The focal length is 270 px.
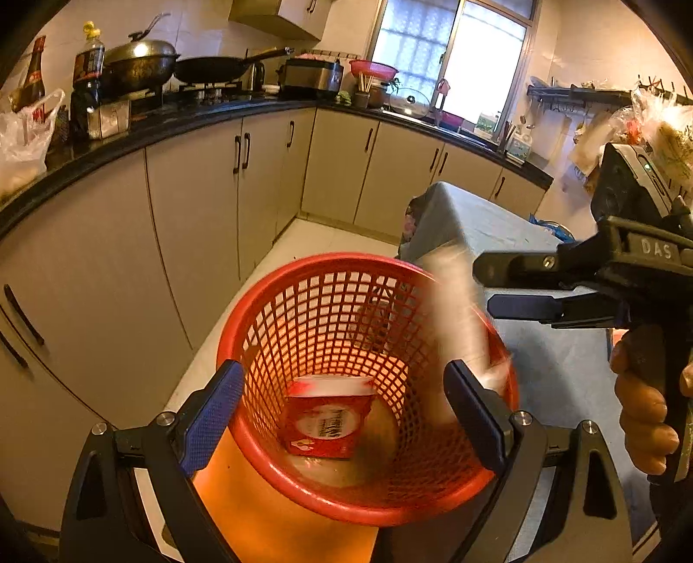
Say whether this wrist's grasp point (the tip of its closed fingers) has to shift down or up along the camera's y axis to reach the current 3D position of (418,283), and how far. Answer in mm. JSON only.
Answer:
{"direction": "up", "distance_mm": 40}

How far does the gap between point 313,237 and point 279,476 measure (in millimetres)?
1507

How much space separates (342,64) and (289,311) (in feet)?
6.37

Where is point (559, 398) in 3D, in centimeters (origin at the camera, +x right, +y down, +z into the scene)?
(18.5, 9.5, 16.0)

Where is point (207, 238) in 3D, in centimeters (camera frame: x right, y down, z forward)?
(-41.7, -15.1, 72.3)

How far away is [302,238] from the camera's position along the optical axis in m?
1.52

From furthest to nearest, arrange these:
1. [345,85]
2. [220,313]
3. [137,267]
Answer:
[345,85] → [220,313] → [137,267]

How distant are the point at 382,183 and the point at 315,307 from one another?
4.437 ft

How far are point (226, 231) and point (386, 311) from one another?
763 millimetres

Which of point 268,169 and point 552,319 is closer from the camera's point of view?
point 552,319

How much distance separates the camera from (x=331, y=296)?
0.24 metres

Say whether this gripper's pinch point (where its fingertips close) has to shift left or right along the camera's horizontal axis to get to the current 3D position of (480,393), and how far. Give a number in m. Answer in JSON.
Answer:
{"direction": "right", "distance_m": 0.049}

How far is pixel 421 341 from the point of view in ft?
0.80

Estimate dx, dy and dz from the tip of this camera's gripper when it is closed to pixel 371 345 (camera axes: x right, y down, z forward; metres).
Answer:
(0.028, 0.024, 0.141)

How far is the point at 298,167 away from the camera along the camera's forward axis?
4.257 feet

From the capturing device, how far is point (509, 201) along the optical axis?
1285mm

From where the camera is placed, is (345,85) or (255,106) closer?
(255,106)

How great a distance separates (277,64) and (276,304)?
1.74 meters

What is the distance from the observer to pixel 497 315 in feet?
0.57

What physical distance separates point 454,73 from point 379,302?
80.51 inches

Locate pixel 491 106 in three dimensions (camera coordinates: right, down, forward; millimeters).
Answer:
(1077, -1337, 1398)

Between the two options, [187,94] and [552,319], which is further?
[187,94]

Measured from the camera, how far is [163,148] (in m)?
0.40

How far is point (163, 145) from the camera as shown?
399 mm

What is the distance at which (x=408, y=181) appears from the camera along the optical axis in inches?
54.24

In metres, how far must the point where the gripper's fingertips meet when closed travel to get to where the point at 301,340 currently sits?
0.12

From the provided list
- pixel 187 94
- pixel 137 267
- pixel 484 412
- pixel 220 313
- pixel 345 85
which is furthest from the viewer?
pixel 345 85
